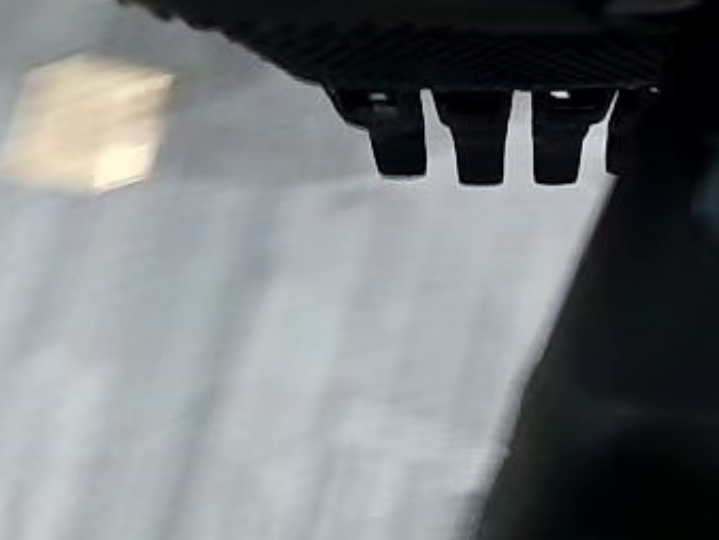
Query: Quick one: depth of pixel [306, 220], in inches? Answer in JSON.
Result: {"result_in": 26.8}
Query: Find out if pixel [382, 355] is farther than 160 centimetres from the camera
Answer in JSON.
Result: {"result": false}
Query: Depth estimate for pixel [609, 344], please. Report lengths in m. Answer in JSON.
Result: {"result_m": 0.059}
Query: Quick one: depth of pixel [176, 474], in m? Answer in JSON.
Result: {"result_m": 0.687}
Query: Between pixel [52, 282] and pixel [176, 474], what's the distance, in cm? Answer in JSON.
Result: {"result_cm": 22.9}
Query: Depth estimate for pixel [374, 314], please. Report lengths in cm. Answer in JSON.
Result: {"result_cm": 65.4}
